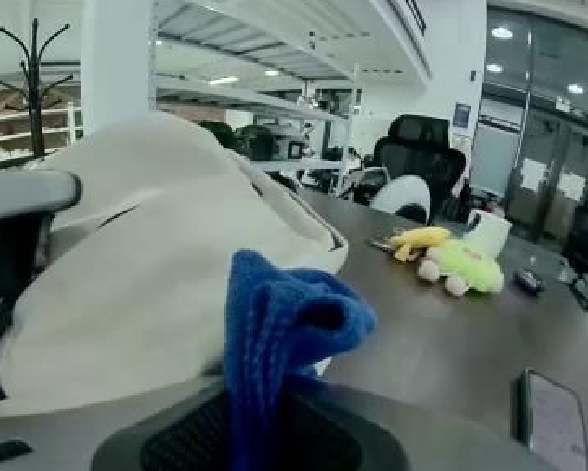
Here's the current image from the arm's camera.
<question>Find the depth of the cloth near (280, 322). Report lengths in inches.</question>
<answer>3.6</answer>
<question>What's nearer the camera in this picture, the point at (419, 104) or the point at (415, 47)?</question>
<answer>point at (415, 47)</answer>
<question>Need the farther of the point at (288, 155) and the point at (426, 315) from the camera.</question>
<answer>point at (288, 155)</answer>
